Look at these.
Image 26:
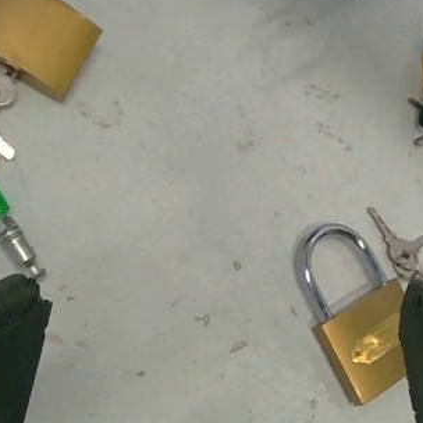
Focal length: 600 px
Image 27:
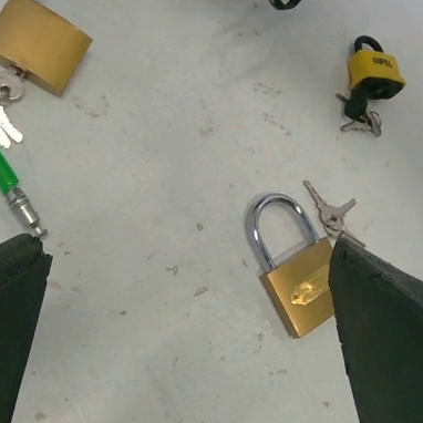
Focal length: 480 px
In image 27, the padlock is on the right.
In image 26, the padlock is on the right.
